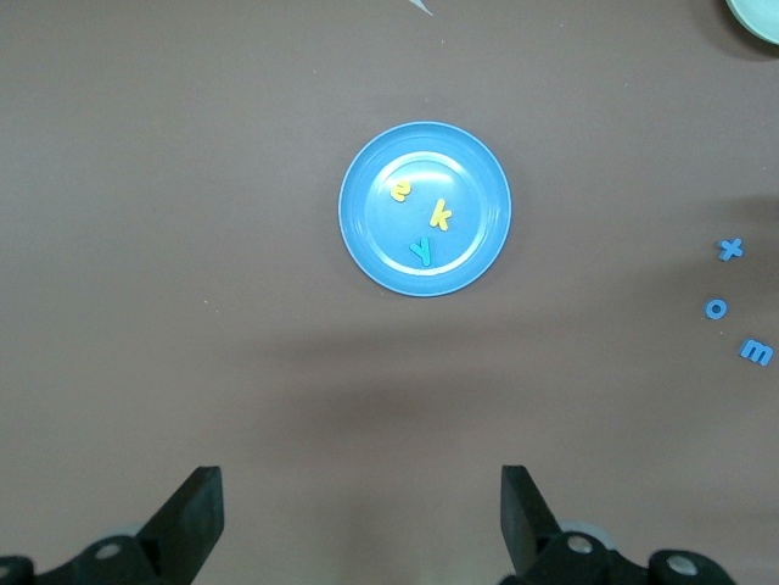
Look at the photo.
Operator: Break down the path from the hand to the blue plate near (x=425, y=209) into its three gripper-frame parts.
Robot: right 0.047 meters / up 0.132 meters / forward 0.406 meters
